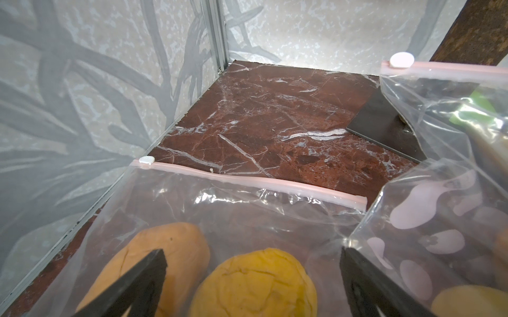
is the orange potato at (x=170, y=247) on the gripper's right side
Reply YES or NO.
NO
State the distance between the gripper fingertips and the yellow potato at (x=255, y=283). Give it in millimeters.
22
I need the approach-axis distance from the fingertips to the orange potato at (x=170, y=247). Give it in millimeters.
18
